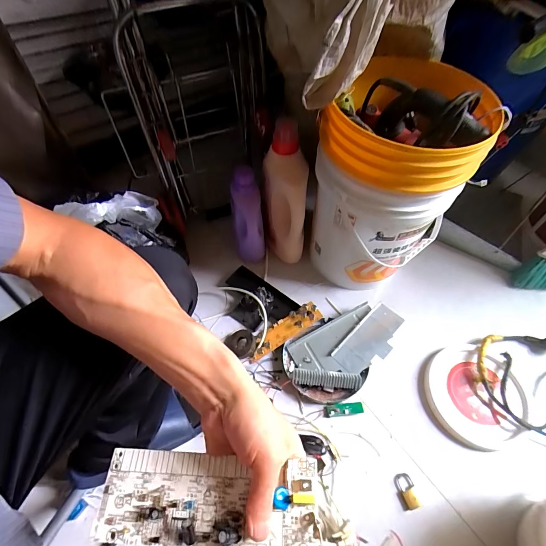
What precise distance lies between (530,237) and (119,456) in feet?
3.87

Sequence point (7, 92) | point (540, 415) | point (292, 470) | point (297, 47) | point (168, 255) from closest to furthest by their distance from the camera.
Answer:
point (292, 470)
point (168, 255)
point (297, 47)
point (7, 92)
point (540, 415)

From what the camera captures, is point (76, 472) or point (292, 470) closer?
point (292, 470)

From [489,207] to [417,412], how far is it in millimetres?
744

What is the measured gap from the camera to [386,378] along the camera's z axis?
0.74 metres

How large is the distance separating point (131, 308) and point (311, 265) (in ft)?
2.10

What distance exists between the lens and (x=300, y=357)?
2.544ft

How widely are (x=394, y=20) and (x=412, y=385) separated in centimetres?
71.5

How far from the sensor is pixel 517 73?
0.65 metres

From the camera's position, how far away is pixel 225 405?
0.939ft

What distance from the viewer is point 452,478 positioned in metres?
0.65

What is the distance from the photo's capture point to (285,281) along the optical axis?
0.92 metres

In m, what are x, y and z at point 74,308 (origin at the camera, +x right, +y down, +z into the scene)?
(-0.189, 0.034, 0.307)

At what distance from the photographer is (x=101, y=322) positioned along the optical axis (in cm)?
30.7

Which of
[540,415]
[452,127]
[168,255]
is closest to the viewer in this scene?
[168,255]

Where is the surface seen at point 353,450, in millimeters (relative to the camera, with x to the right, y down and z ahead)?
(168, 372, 675)

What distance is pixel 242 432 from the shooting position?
0.27 meters

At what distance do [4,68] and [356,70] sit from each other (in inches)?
26.95

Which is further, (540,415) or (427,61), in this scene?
(540,415)

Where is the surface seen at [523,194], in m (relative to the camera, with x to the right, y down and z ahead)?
(0.772, -0.241, 0.993)

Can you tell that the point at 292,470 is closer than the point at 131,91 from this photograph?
Yes

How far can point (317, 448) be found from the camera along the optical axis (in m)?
0.67

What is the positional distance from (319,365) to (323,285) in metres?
0.23
